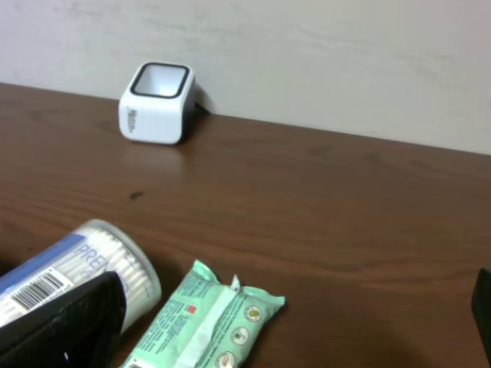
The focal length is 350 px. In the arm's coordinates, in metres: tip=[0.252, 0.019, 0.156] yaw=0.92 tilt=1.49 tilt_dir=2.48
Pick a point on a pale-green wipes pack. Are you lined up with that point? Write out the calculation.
Pale-green wipes pack: pixel (214, 315)
Where the gripper would land if lowered vertically: below the picture
Gap right in the picture ≈ -0.043 m
Gap up in the picture ≈ 0.097 m
Picture right, in the arm's axes = (cos(yaw), sin(yaw)) = (cos(0.92), sin(0.92)) = (0.606, 0.796)
Picture up, in the arm's axes = (-sin(yaw), cos(yaw)) = (-0.796, 0.606)
Move = gap right · picture right + gap up · picture up = -0.043 · (0.606, 0.796) + 0.097 · (-0.796, 0.606) = (-0.103, 0.025) m
New position = tip + move = (0.252, 0.019) + (-0.103, 0.025) = (0.149, 0.044) m
Length of the move = √((-0.103)² + 0.025²) = 0.106 m
Lined up (within 0.02 m)? 0.106 ≥ 0.02, so no
